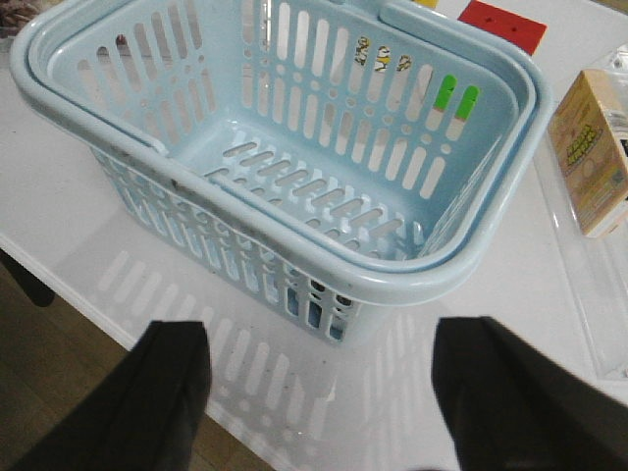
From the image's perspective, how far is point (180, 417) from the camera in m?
0.086

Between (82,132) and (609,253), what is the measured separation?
1.560 feet

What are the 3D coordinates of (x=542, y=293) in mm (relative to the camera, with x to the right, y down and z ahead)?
(213, 64, 448)

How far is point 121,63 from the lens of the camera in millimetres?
369

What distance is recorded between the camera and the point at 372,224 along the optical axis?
468 millimetres

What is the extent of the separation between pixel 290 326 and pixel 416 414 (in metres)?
0.121

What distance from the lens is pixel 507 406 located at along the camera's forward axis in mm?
83

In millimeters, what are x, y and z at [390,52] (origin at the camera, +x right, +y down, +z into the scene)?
(62, -134, 379)

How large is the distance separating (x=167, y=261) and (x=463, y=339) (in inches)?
14.67

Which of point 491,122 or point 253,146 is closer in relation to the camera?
point 491,122

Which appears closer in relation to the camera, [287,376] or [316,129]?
[287,376]

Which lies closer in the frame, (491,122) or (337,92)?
(491,122)

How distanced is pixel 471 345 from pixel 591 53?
2.310ft

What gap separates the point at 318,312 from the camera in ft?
1.212

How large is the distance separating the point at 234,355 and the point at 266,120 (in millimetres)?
246

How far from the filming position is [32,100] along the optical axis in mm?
288

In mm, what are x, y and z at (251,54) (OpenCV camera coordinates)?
(-56, -160, 459)

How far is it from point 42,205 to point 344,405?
33.2 centimetres

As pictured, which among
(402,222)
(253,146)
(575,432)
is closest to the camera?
(575,432)

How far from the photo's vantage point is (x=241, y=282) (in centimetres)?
40.0

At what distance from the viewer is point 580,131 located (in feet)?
1.620

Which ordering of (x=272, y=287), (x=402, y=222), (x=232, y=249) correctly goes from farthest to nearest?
(x=402, y=222) → (x=272, y=287) → (x=232, y=249)

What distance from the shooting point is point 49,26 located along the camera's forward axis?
31.2 cm
